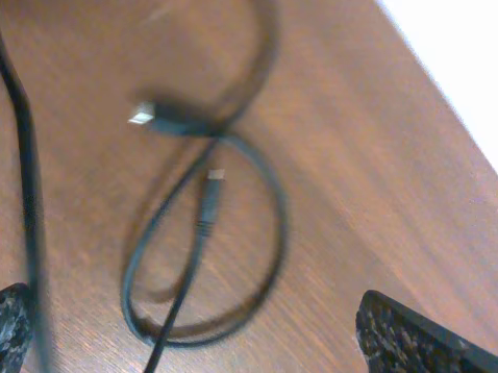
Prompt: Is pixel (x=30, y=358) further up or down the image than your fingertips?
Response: down

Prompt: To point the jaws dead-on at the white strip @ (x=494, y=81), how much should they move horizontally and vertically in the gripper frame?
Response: right by 9.0 inches; up by 1.2 inches

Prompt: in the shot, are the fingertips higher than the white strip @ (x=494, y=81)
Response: no

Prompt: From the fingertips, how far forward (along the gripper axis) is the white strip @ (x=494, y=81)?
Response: 7.9 inches

